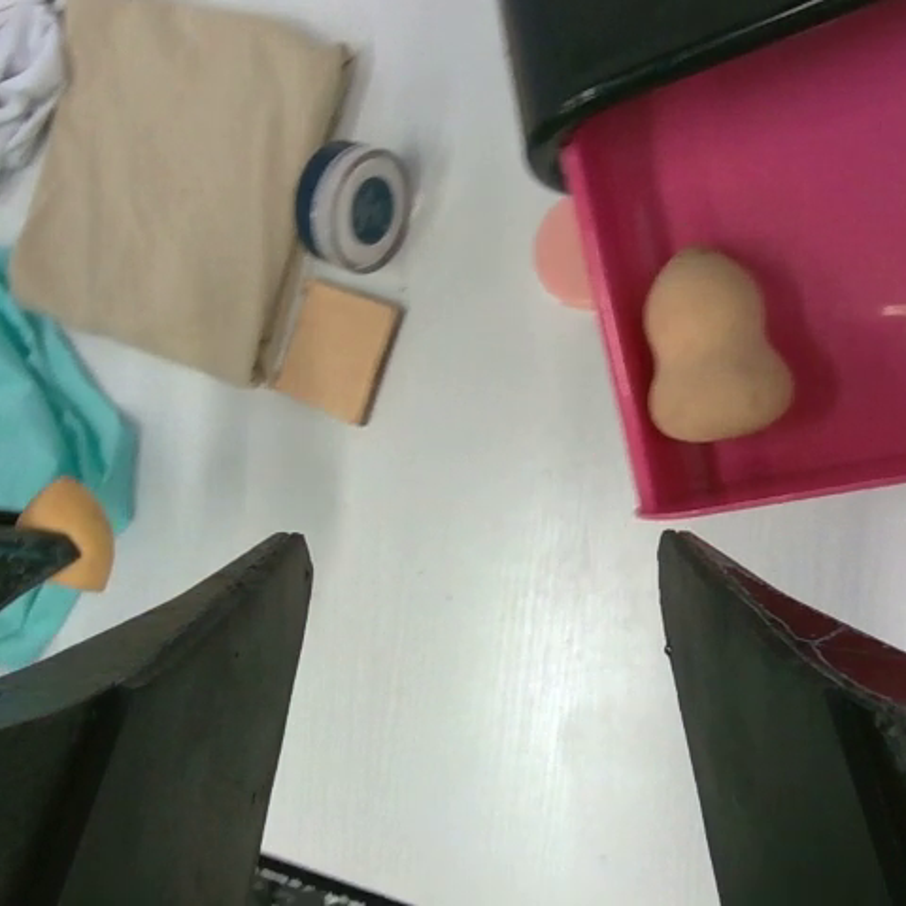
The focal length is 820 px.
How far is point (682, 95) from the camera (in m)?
0.237
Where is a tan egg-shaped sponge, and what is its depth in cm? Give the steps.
Pixel: (65, 510)
Edges: (45, 490), (102, 590)
Size in pixels = √((102 − 45)² + (590 − 490)²) = 115 px
True size ≈ 5.1 cm
Distance = focal length × true size / size in pixels = 820 × 5.1 / 115 = 36.4 cm
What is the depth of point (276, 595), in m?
0.127
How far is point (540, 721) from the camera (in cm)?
39.5
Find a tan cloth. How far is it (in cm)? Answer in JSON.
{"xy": [153, 253], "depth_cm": 49.9}
